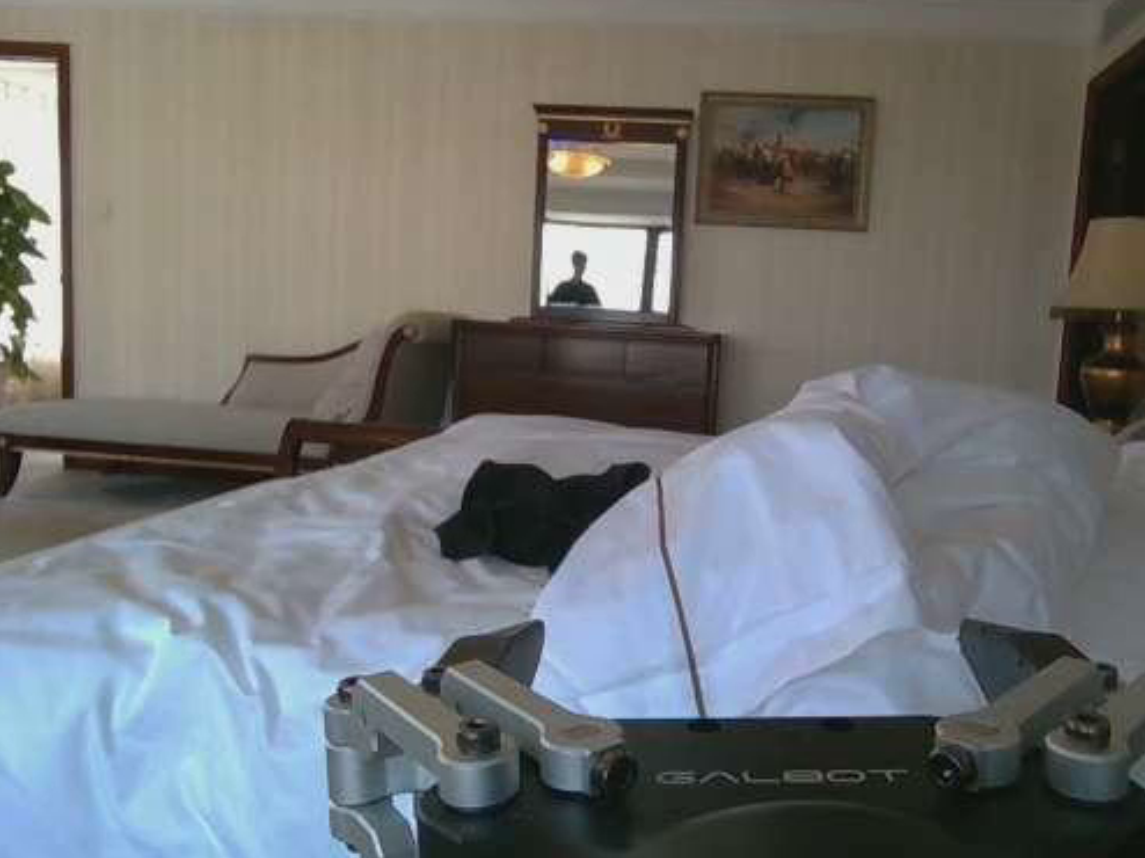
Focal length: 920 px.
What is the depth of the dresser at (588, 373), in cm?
389.6
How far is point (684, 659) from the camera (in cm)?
66.1
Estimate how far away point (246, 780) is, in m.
0.705
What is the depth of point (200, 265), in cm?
437.8
